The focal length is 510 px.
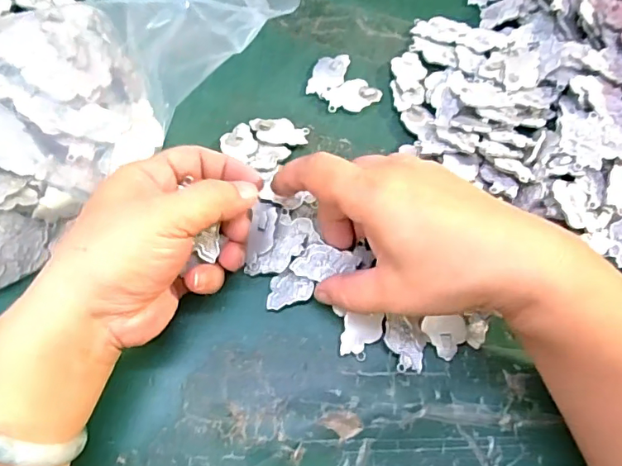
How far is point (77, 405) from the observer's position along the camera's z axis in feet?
0.712

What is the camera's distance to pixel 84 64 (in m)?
0.300

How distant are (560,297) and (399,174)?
85 mm

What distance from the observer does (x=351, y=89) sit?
34.4cm

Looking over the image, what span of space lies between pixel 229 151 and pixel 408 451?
0.661 feet

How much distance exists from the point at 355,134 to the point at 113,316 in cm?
19.4

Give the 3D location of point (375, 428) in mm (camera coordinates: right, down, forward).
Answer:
(34, 103, 266)

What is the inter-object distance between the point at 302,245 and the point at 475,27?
207 millimetres

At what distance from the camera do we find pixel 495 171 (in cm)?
30.8

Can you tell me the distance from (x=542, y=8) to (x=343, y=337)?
27.1 centimetres

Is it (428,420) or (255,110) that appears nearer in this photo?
(428,420)

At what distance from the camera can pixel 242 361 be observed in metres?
0.277

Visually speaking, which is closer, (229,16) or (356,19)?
(229,16)

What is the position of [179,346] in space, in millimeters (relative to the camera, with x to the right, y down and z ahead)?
(-73, 63, 279)

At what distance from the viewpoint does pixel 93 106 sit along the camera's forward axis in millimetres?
296

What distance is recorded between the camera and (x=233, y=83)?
0.344 m

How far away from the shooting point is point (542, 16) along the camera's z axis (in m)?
0.366

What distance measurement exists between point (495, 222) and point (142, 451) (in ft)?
0.675

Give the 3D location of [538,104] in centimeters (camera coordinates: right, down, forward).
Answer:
(14.4, -8.1, 33.3)

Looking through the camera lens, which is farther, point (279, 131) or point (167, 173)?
point (279, 131)

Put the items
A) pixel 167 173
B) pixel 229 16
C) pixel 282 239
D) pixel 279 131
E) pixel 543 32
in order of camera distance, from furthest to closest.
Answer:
pixel 543 32, pixel 279 131, pixel 282 239, pixel 167 173, pixel 229 16

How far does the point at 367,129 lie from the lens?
1.111 feet

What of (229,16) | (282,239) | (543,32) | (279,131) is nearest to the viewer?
(229,16)
